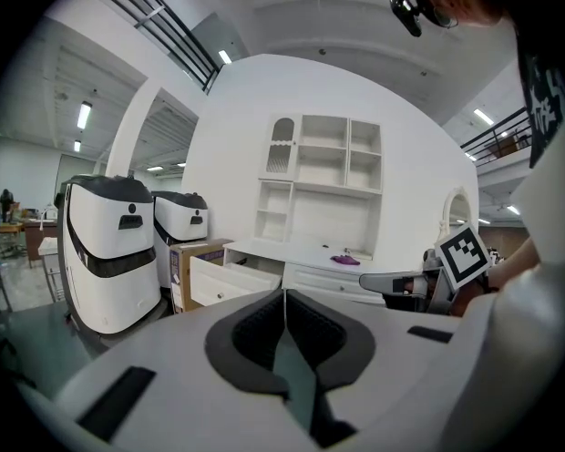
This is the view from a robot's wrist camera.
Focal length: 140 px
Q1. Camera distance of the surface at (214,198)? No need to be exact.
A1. About 1.48 m.

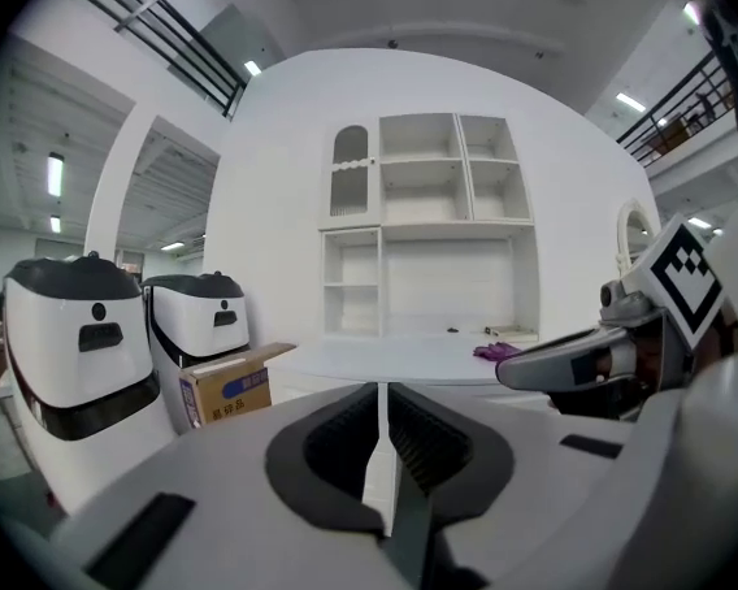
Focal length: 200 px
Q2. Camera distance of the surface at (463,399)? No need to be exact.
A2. About 0.08 m.

